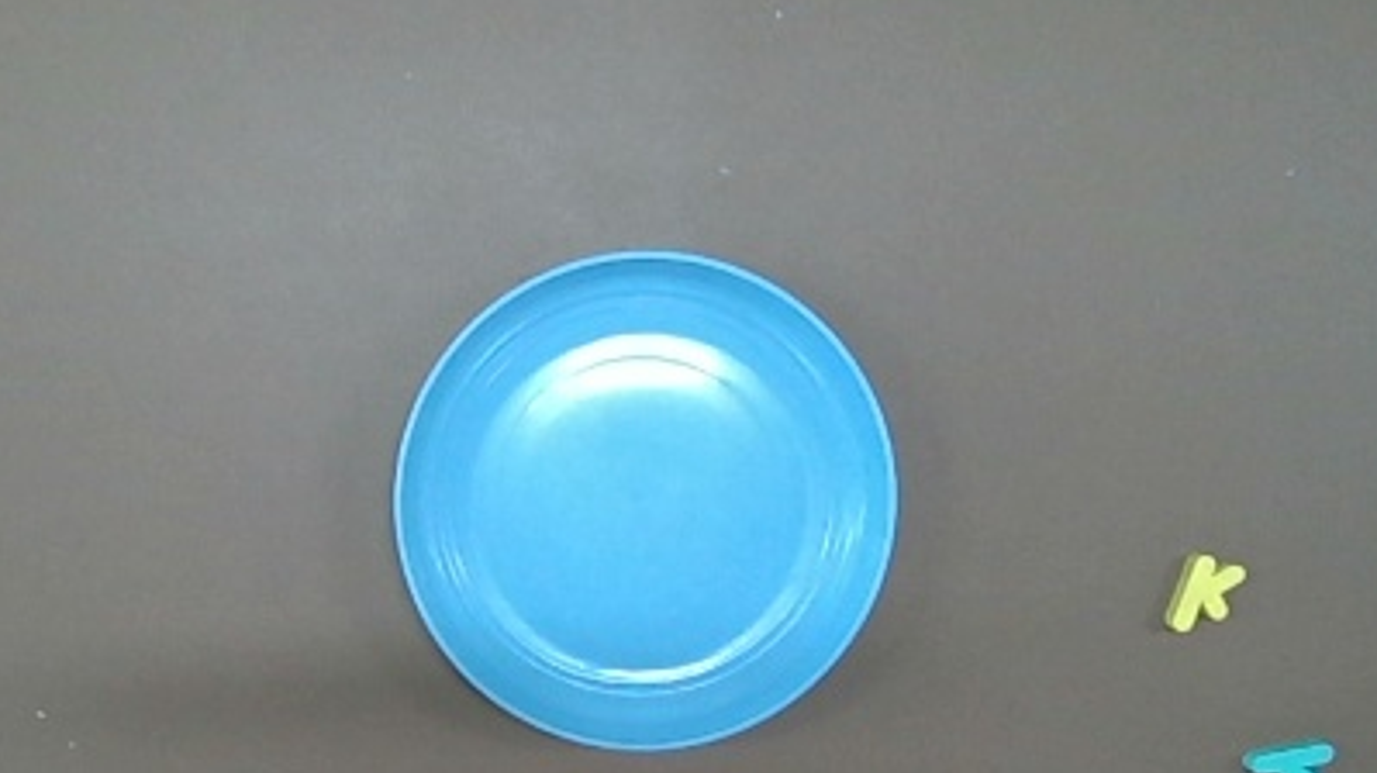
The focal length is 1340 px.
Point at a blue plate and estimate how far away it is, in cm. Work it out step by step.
Position in the image: (647, 477)
Endpoints: (395, 500), (895, 500)
Span in pixels = 895 - 395 = 500 px
Actual span: about 19.8 cm
Depth = focal length * actual span / span in pixels = 1340 * 19.8 / 500 = 53.1 cm
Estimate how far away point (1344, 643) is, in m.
0.561
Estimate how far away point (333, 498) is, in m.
0.551
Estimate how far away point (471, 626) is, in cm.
54.1
